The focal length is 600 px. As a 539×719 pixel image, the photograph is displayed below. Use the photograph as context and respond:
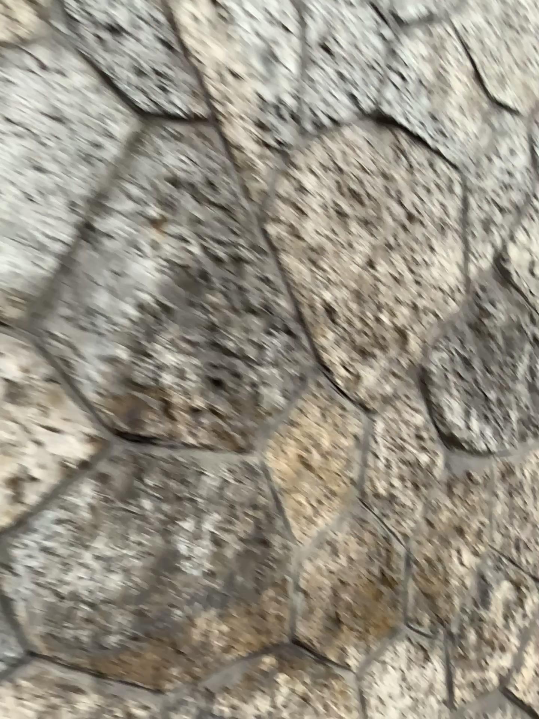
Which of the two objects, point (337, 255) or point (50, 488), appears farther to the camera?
point (337, 255)

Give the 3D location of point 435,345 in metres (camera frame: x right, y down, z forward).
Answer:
(0.39, -0.01, 1.39)

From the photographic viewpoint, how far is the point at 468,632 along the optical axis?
4.64 ft

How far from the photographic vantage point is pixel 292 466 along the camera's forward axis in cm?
120

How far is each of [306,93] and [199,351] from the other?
58 cm

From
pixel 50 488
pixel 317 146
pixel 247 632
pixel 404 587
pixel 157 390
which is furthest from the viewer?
pixel 404 587

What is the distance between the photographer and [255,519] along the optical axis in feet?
3.81

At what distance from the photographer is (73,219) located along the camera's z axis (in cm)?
102

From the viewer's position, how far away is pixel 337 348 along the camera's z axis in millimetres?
1261

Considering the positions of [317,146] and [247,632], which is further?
[317,146]

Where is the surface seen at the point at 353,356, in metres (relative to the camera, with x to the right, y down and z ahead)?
(0.18, 0.01, 1.28)

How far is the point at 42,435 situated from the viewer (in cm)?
98

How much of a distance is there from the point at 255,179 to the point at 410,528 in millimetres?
822

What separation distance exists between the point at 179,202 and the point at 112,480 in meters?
0.51

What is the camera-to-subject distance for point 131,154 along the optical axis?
1063 millimetres

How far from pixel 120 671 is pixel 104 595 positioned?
14cm

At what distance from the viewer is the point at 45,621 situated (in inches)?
38.8

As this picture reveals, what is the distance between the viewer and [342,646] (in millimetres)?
1240

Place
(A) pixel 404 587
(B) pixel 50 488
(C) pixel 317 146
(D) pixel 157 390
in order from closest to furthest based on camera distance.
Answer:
(B) pixel 50 488 → (D) pixel 157 390 → (C) pixel 317 146 → (A) pixel 404 587

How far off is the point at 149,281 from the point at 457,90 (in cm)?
91

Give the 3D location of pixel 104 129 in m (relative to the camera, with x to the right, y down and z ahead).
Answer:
(-0.28, -0.38, 1.04)

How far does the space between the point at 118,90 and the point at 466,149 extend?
84 centimetres

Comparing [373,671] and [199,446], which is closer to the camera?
[199,446]
